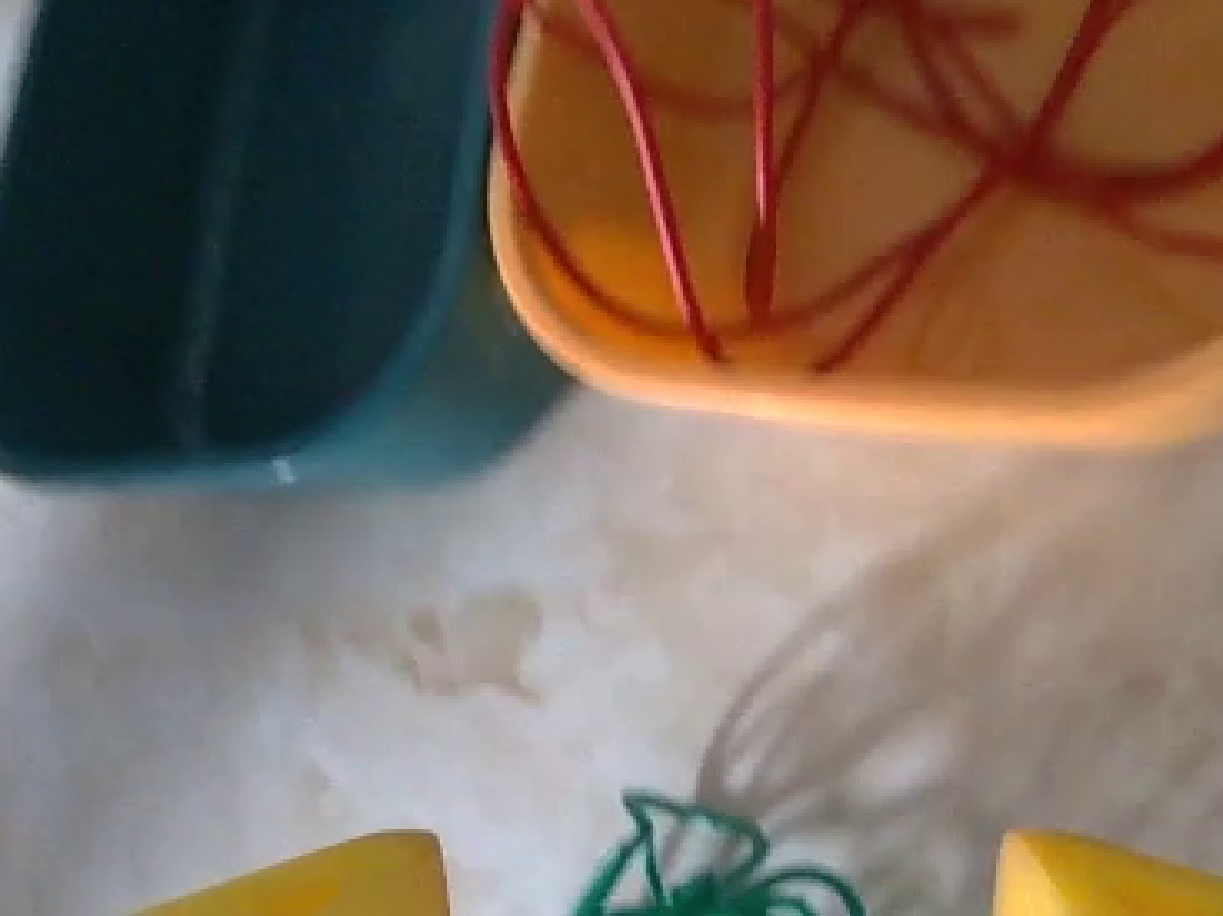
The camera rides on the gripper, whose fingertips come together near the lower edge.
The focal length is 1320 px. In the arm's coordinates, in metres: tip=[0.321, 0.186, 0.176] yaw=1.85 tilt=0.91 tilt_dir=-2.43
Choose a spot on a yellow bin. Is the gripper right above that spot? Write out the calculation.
Yellow bin: at (981, 401)
Going straight down, the gripper lands at: (1156, 881)
Error right in the image ≈ -0.008 m
Error up in the image ≈ 0.073 m
Image right, in the arm's axes = (cos(yaw), sin(yaw)) = (cos(1.85), sin(1.85)) = (-0.276, 0.961)
Image up, in the arm's axes = (-sin(yaw), cos(yaw)) = (-0.961, -0.276)
Move = error right · image right + error up · image up = -0.008 · (-0.276, 0.961) + 0.073 · (-0.961, -0.276) = (-0.068, -0.028) m
Goal = tip + move = (0.321, 0.186) + (-0.068, -0.028) = (0.253, 0.158) m
Length of the move = √((-0.068)² + (-0.028)²) = 0.074 m
Lined up (within 0.02 m)? 0.074 ≥ 0.02, so no
